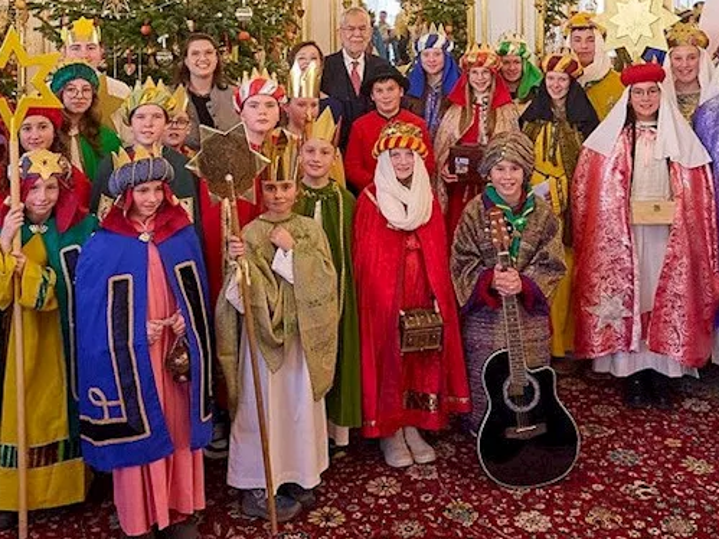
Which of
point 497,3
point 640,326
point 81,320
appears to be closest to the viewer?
point 81,320

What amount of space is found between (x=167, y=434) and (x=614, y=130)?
3.05 meters

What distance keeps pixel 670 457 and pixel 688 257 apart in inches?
45.8

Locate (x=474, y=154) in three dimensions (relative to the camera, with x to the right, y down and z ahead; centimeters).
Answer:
(66, -65, 535)

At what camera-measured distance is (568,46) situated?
260 inches

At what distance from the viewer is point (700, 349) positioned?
210 inches

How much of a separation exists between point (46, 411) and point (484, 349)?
2015mm

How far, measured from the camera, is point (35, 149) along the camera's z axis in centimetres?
419

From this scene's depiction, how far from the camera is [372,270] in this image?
4562 millimetres

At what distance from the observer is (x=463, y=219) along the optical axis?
15.3 ft

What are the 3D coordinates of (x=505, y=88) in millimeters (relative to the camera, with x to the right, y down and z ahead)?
(906, -1119, 5786)

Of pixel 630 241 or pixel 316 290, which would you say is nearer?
pixel 316 290

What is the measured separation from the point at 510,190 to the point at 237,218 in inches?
52.2

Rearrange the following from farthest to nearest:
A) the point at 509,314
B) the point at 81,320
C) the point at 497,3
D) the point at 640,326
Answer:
the point at 497,3
the point at 640,326
the point at 509,314
the point at 81,320

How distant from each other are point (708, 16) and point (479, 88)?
2325 millimetres

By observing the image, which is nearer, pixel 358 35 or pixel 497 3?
pixel 358 35

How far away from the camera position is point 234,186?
454cm

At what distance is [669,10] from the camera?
22.3ft

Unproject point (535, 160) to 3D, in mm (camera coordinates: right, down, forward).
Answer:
(1052, -649, 5571)

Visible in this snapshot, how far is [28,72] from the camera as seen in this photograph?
4405 millimetres

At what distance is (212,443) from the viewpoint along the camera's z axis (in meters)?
4.61

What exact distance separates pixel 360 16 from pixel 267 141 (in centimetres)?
211

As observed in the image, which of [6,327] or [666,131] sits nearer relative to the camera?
[6,327]
